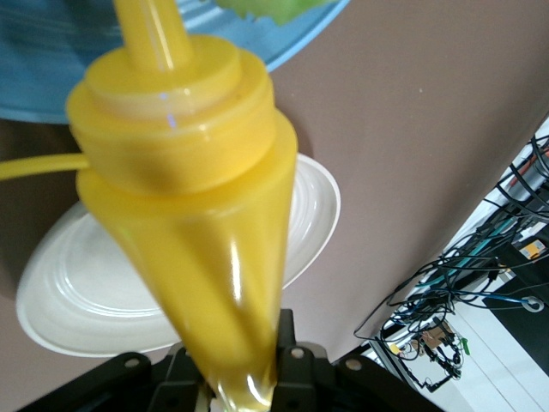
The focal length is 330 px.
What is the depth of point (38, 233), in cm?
16.1
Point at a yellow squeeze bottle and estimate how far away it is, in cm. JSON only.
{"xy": [185, 141], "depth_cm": 6.7}
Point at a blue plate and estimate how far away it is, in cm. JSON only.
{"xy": [50, 38], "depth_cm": 10.8}
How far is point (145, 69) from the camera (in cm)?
6.7
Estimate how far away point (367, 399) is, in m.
0.10
